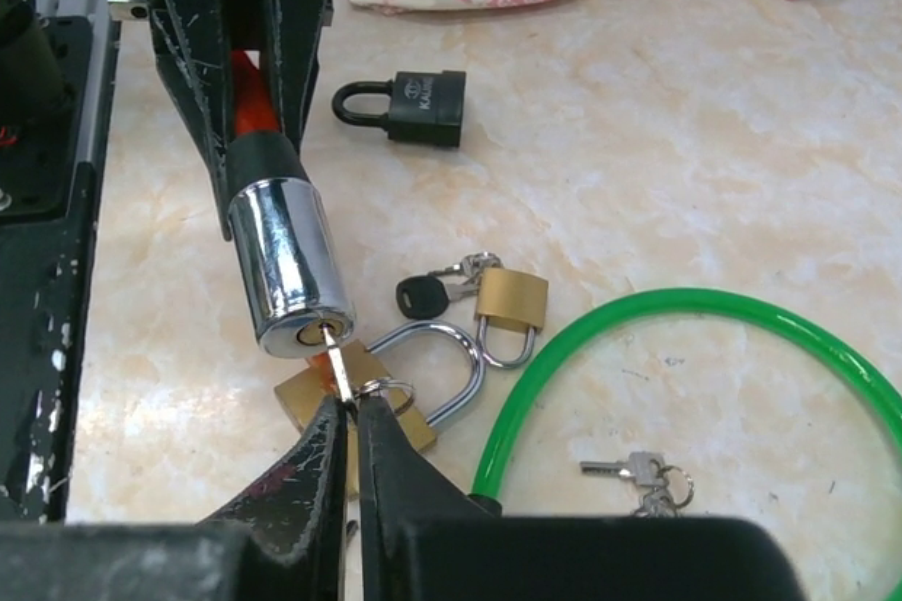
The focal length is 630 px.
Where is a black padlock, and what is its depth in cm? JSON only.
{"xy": [421, 121], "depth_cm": 39.9}
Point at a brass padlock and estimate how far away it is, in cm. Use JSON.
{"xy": [511, 304], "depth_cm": 33.8}
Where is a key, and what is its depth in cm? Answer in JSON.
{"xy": [640, 467], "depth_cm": 30.0}
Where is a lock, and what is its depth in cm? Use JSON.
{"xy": [301, 392], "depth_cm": 30.5}
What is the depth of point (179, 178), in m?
0.400
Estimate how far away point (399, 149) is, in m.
0.416
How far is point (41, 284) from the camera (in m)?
0.352
